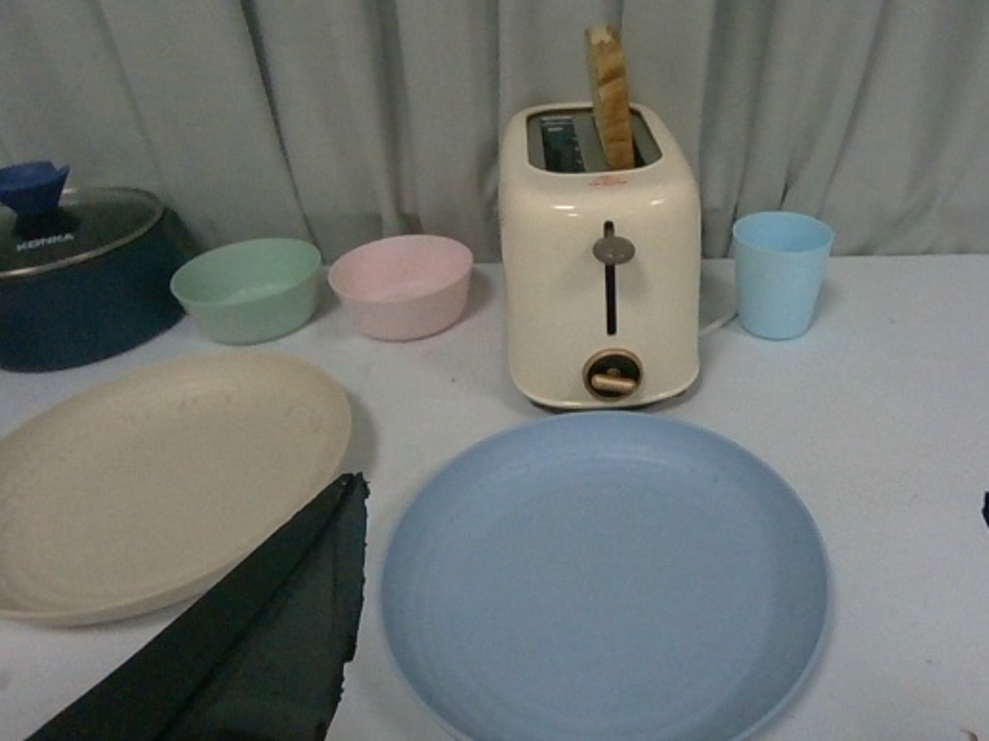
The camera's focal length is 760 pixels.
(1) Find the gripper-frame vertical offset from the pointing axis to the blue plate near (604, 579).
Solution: 25.1 cm down
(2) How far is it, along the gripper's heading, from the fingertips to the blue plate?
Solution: 19.5 cm
